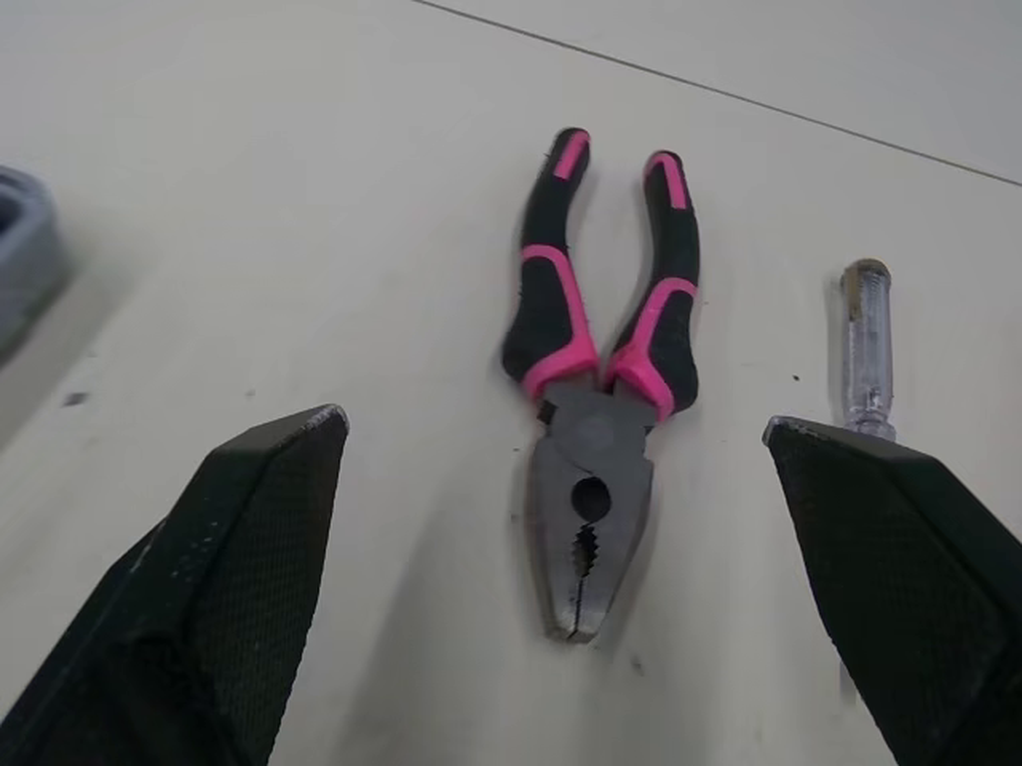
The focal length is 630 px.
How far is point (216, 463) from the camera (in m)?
0.072
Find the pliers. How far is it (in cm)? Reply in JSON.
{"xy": [591, 471], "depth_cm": 13.8}
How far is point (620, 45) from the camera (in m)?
0.274
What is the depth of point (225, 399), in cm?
14.6
